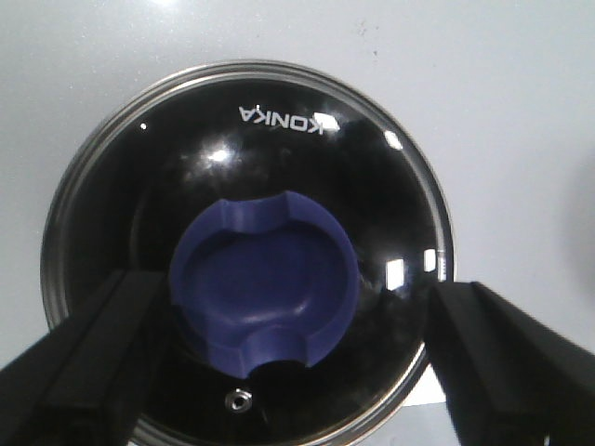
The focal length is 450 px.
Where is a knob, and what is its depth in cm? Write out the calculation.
Location: (265, 280)
Edges: (250, 201), (279, 360)
Span in the image = √((279 − 250)² + (360 − 201)²) = 162 px
Actual span ≈ 5.3 cm
Depth = focal length × actual span / span in the image = 450 × 5.3 / 162 = 14.7 cm
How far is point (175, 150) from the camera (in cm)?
18.9
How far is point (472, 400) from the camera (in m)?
0.08
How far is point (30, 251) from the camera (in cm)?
27.3
